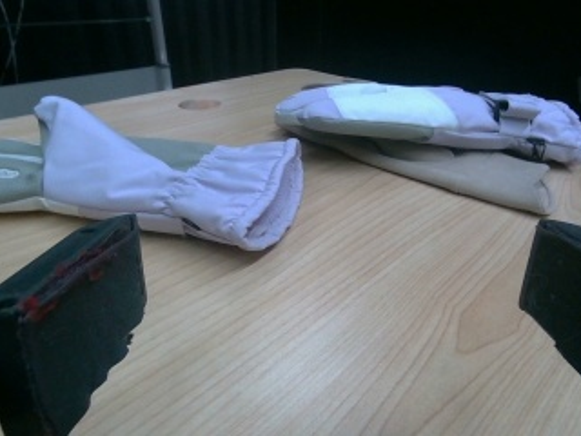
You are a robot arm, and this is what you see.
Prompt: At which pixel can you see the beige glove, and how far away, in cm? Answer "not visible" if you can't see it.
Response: 465,171, 30.1 centimeters

